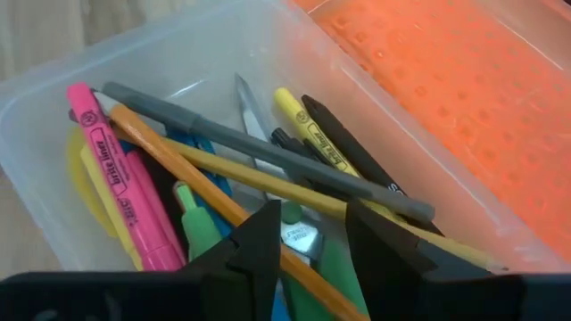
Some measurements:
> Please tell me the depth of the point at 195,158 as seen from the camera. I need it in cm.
11.4 centimeters
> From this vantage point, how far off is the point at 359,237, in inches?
3.6 inches
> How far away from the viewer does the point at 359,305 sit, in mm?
108 millimeters
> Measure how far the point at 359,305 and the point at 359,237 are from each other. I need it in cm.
3.5 centimeters
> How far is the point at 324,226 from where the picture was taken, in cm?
12.4 centimeters
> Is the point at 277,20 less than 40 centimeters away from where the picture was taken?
Yep
